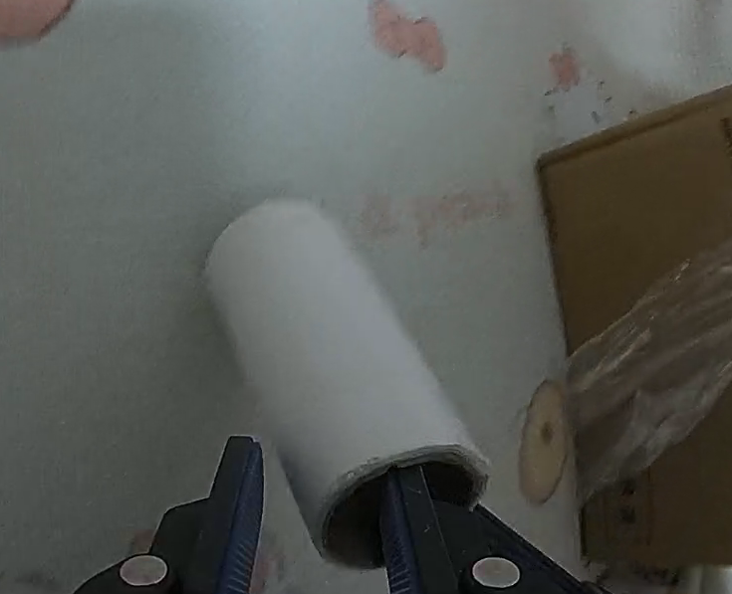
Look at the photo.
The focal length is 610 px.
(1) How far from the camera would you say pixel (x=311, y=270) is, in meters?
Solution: 0.149 meters
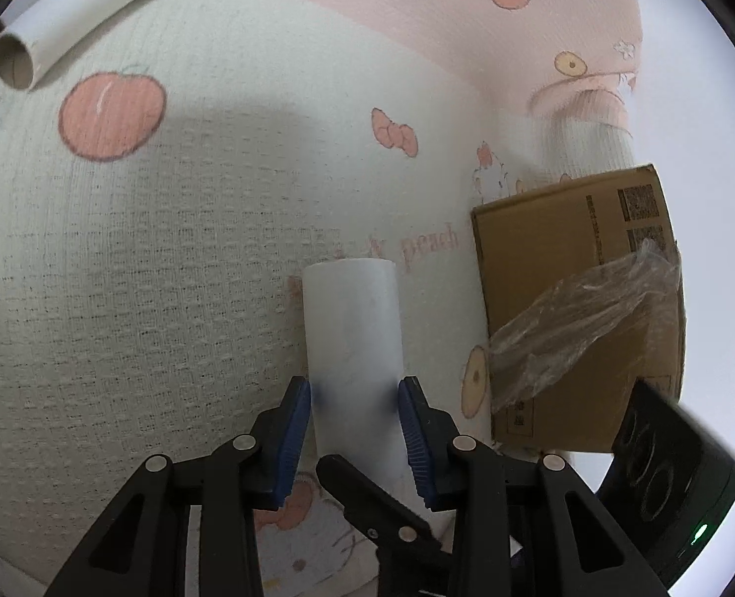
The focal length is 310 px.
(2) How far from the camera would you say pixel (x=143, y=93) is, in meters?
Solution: 0.088 meters
